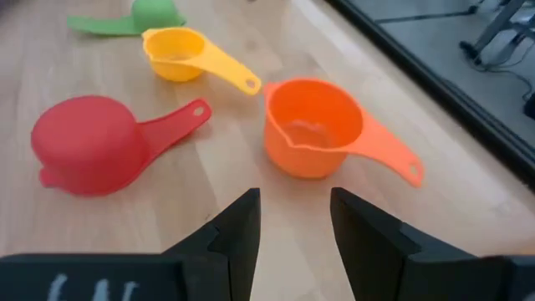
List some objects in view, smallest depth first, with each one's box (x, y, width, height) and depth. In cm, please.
1. red measuring cup: [31, 95, 180, 101]; 18.7 cm
2. orange measuring cup: [264, 79, 160, 107]; 27.4 cm
3. yellow measuring cup: [142, 28, 120, 66]; 31.0 cm
4. green measuring cup: [68, 0, 118, 36]; 33.0 cm

